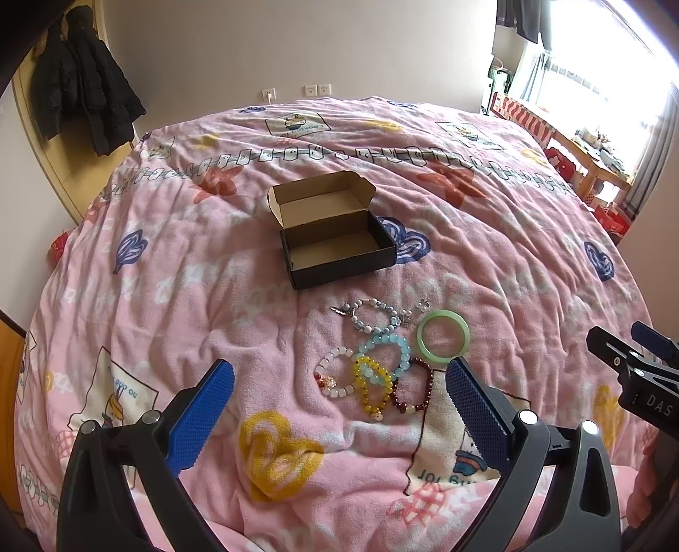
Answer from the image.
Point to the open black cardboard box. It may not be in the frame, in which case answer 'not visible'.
(340, 246)

